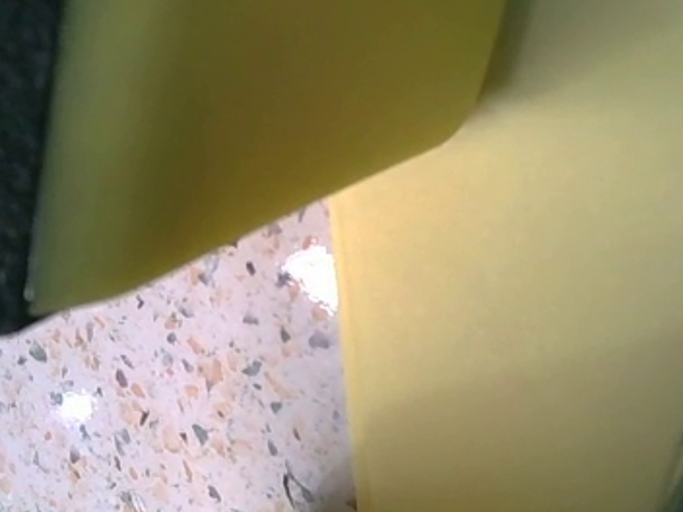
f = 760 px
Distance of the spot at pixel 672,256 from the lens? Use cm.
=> 6.9 cm
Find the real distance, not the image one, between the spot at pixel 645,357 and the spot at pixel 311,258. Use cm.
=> 3.6 cm
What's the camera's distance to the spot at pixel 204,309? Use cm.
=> 9.8 cm
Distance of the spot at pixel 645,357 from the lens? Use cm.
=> 7.2 cm
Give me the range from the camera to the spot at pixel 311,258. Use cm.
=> 8.7 cm
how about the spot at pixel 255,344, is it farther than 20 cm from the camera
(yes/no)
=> no
